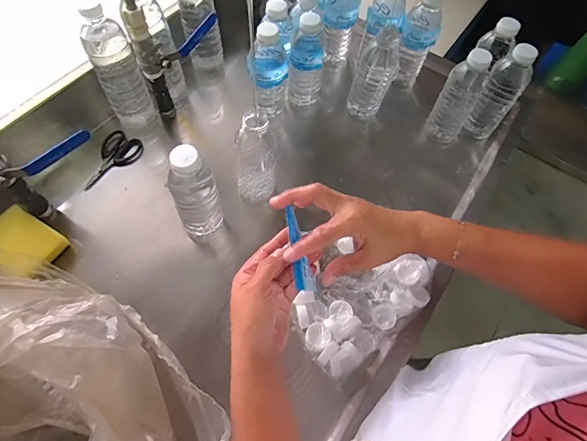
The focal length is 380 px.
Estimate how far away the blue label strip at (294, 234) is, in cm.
39.9
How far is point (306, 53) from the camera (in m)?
0.61
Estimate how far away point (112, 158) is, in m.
0.61
